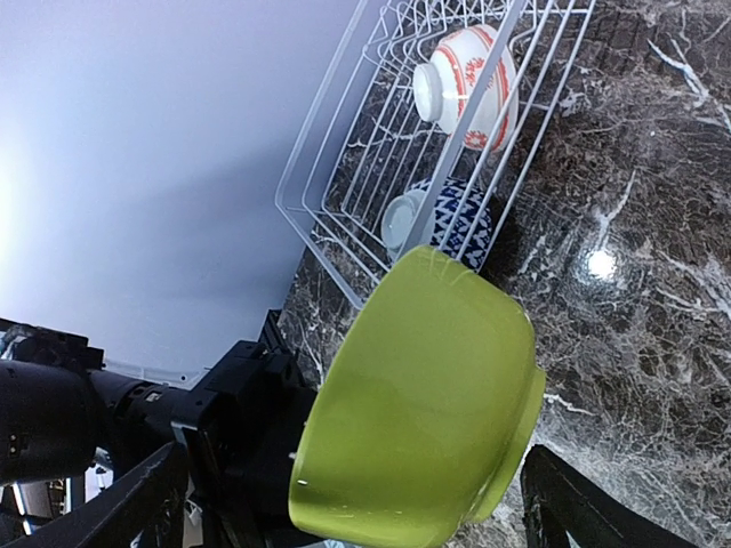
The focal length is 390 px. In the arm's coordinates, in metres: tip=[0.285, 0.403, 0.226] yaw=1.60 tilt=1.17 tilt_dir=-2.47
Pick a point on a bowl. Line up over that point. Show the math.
Bowl: at (442, 85)
Spot straight below the gripper: (356, 473)
Gap right in the picture ≈ -0.038 m (measured in the arm's xy plane; from this camera angle, the point appears right of the landing spot)
Gap up in the picture ≈ 0.250 m
Picture right, in the arm's axes = (cos(yaw), sin(yaw)) = (cos(1.60), sin(1.60)) = (-0.029, 1.000)
Picture up, in the arm's axes = (-sin(yaw), cos(yaw)) = (-1.000, -0.029)
Move = gap right × picture right + gap up × picture up = -0.038 × (-0.029, 1.000) + 0.250 × (-1.000, -0.029) = (-0.249, -0.045) m
New position = tip + move = (0.285, 0.403) + (-0.249, -0.045) = (0.036, 0.358) m
Distance to move = √((-0.249)² + (-0.045)²) = 0.253 m
Lined up before moving (within 0.02 m)? 0.253 ≥ 0.02, so no
